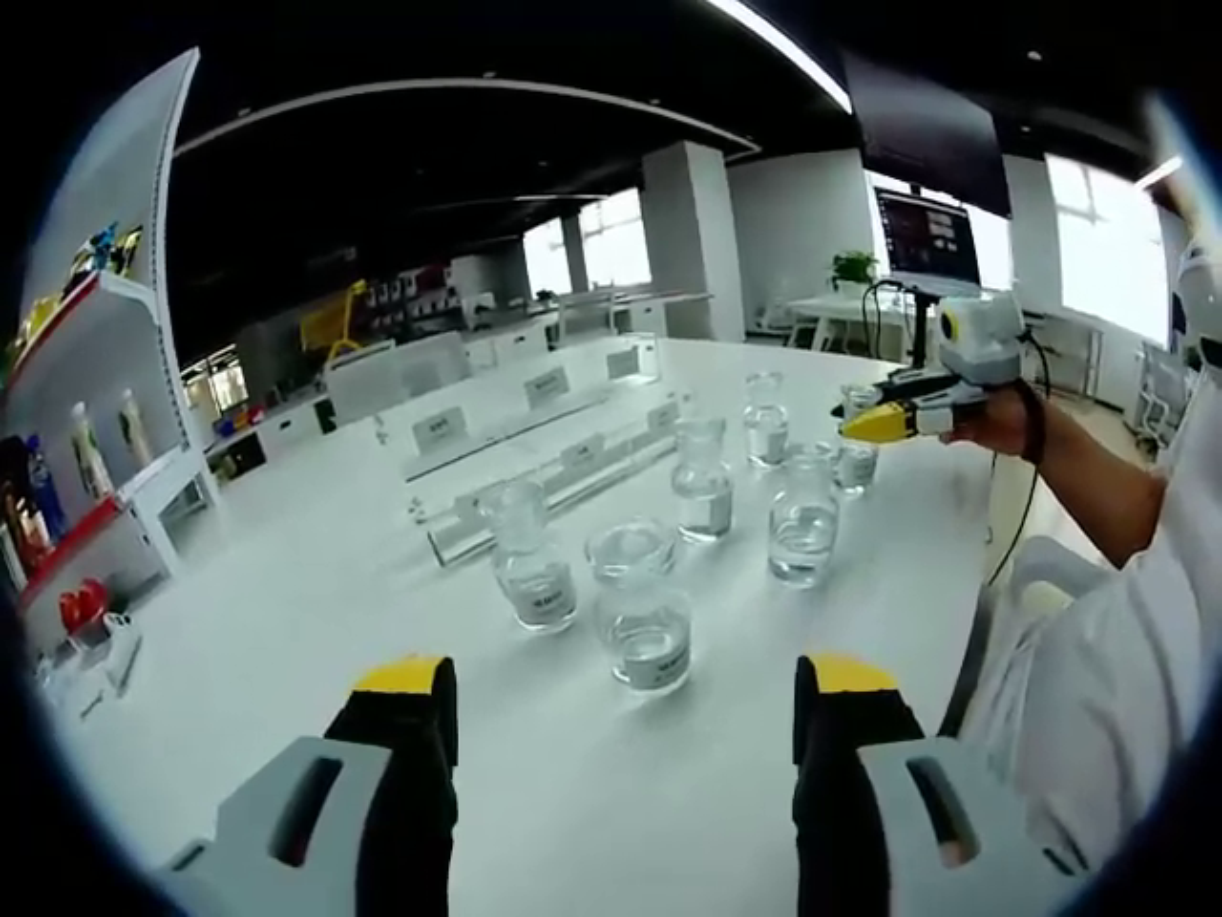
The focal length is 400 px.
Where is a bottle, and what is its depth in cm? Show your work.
Location: (701, 482)
Edge pixels: (673, 480), (730, 480)
Size in pixels = 730 - 673 = 57 px
Actual size ≈ 4.1 cm
Distance from the camera = focal length · actual size / size in pixels = 400 · 4.1 / 57 = 28.8 cm
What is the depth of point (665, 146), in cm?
351.0
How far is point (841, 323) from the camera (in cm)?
193.6
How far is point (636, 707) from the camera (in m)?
0.183
